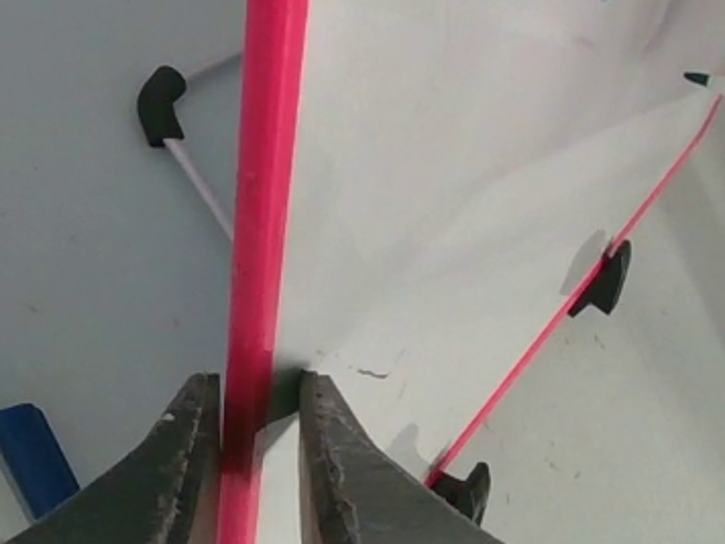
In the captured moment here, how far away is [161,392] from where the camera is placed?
243mm

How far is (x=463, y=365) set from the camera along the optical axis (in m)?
0.247

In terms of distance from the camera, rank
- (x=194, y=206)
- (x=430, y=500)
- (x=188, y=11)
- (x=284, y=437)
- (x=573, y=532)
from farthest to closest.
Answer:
1. (x=573, y=532)
2. (x=188, y=11)
3. (x=194, y=206)
4. (x=284, y=437)
5. (x=430, y=500)

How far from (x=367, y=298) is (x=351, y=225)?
23 millimetres

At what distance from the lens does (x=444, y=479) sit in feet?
0.895

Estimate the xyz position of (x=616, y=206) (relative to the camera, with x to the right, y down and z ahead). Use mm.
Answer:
(98, -25, 355)

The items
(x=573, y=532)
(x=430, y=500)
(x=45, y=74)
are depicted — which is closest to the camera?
(x=430, y=500)

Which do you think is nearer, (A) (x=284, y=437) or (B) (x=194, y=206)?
(A) (x=284, y=437)

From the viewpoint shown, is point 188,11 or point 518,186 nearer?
point 518,186

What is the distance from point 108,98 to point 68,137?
0.071 ft

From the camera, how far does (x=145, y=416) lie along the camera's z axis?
236 mm

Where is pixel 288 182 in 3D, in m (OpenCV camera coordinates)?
(-0.010, -0.012, 0.117)

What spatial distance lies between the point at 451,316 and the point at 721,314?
34.0 centimetres

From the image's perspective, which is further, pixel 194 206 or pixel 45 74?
pixel 194 206

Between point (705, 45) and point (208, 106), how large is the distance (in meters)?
0.210

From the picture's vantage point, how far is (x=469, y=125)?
0.172m

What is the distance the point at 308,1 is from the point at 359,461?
54 millimetres

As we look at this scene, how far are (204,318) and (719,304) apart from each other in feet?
1.139

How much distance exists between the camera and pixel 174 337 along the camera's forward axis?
252 millimetres

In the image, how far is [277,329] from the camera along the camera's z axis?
132mm

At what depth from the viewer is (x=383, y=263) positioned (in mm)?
161

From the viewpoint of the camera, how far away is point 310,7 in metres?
0.104

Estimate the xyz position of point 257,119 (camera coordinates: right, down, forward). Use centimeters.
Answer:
(-1.3, -1.9, 10.9)
